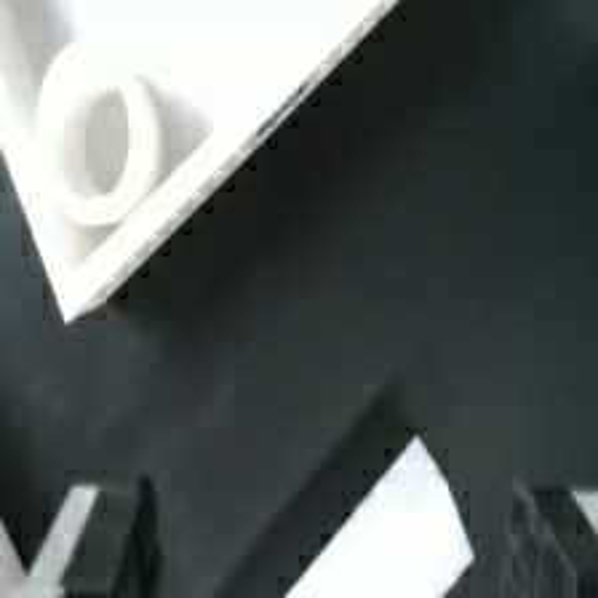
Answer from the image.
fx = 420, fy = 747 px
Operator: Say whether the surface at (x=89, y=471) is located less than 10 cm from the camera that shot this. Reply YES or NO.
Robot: NO
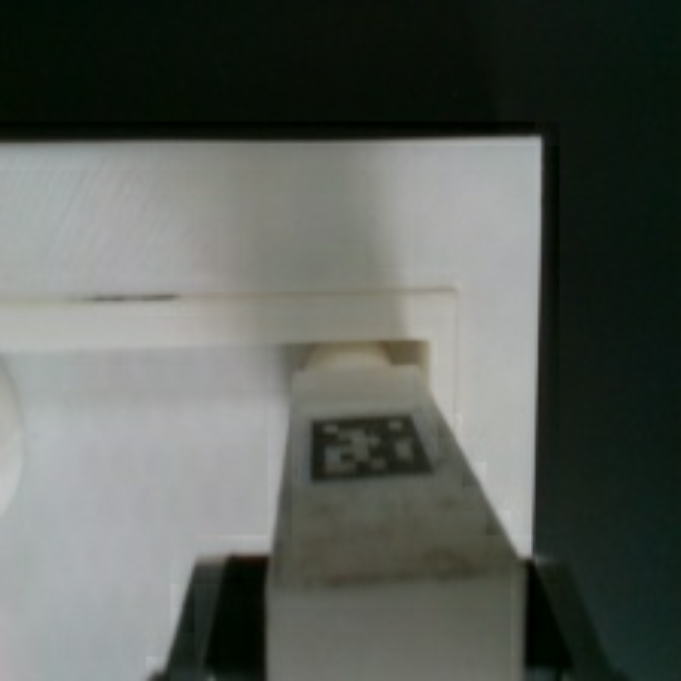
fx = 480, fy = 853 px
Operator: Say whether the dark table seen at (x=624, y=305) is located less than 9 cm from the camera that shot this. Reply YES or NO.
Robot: NO
